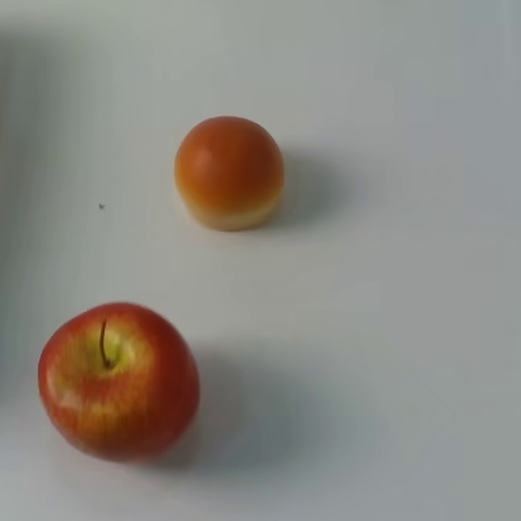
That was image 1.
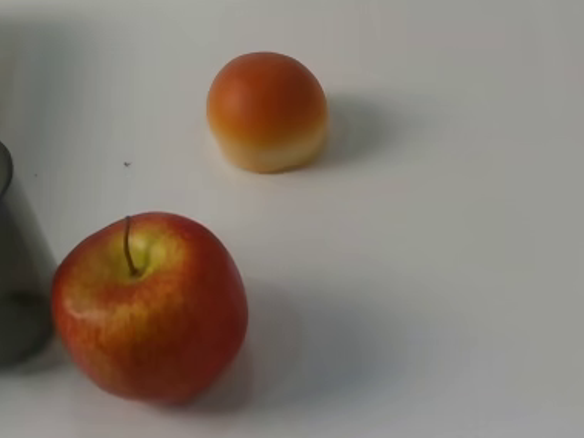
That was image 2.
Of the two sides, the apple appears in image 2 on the left.
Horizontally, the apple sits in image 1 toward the left.
